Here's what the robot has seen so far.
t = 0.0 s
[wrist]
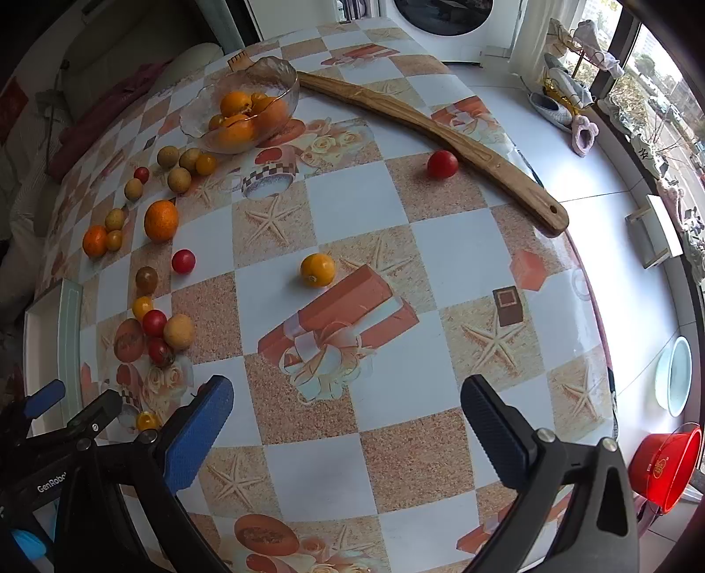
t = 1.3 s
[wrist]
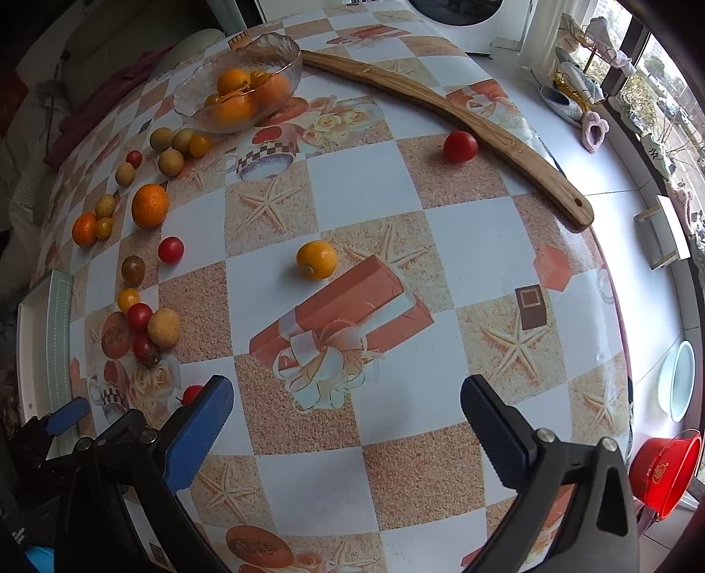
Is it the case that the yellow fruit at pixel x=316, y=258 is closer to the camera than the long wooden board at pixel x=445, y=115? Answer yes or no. yes
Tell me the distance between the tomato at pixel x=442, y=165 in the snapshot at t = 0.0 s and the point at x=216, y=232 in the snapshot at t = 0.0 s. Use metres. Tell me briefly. Roughly 0.185 meters in a straight line.
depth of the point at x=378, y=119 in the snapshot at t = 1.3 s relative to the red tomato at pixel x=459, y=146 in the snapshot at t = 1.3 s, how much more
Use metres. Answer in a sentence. It's 0.030 meters deeper.
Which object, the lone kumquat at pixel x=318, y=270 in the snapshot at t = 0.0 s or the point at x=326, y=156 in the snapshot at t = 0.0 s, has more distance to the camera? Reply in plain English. Probably the point at x=326, y=156 in the snapshot at t = 0.0 s.
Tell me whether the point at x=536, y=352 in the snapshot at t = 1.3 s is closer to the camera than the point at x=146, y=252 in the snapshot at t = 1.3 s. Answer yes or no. yes
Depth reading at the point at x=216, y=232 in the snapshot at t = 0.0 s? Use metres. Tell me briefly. Roughly 0.200 meters from the viewpoint.
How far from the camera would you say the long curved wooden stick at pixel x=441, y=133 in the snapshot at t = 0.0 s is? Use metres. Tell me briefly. Looks like 0.185 meters.
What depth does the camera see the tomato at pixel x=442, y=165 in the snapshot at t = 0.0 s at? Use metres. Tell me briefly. Roughly 0.172 meters.
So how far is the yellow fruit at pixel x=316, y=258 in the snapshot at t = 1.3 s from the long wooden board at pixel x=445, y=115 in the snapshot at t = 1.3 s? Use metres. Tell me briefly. roughly 0.154 meters
